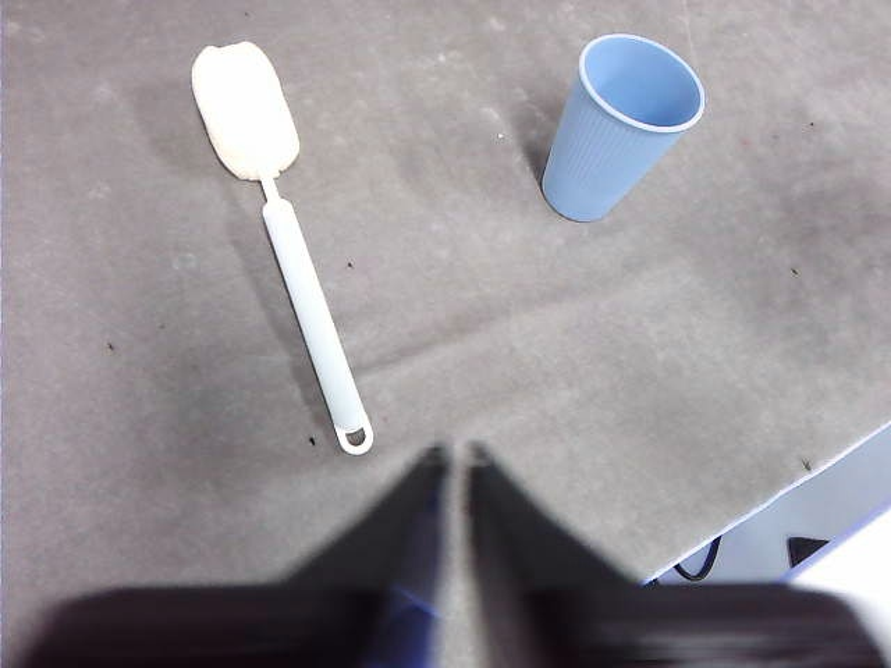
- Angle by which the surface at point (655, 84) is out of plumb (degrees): 6
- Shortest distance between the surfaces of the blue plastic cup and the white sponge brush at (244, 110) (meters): 0.166
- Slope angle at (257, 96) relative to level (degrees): 26
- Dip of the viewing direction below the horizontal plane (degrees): 60
